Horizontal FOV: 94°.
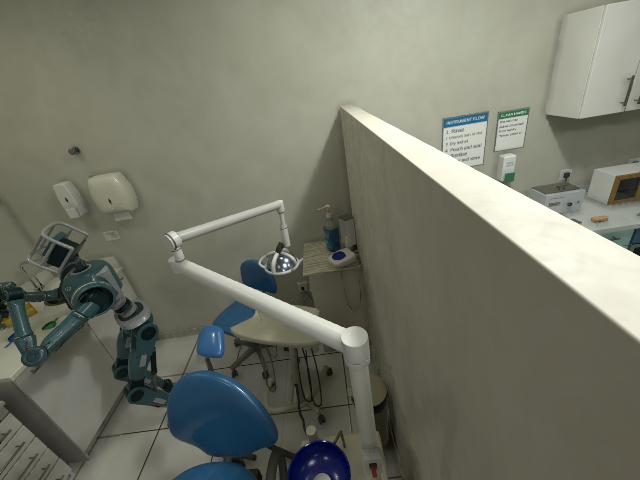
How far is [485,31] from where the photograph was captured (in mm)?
1825

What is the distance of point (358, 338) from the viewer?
23.40 inches

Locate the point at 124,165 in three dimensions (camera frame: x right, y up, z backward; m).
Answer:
(-1.400, 0.534, -2.129)

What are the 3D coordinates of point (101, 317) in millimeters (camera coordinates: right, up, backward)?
(-1649, -585, -2243)

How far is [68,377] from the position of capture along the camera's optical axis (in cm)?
191.1

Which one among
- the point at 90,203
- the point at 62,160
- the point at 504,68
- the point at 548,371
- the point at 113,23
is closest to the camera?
the point at 548,371

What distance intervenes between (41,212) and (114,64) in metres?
1.301

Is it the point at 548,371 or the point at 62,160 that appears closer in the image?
the point at 548,371

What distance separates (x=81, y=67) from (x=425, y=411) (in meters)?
2.561

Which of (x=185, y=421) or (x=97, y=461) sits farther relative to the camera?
(x=97, y=461)

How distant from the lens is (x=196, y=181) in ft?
7.223

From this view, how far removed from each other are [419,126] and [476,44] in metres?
0.558

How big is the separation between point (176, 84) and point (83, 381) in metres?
2.072

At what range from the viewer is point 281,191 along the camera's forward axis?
7.416ft

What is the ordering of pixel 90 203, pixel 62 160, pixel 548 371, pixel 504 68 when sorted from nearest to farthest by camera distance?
pixel 548 371 → pixel 504 68 → pixel 62 160 → pixel 90 203

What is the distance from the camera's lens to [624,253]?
26.4 centimetres

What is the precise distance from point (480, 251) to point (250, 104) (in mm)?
1954

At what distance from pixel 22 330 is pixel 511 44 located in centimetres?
305.1

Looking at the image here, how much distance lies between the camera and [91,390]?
206.2cm

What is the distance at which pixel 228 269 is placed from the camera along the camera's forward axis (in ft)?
8.445

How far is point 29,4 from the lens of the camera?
66.52 inches

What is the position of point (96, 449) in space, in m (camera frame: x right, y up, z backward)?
(-1.538, -1.442, -2.046)
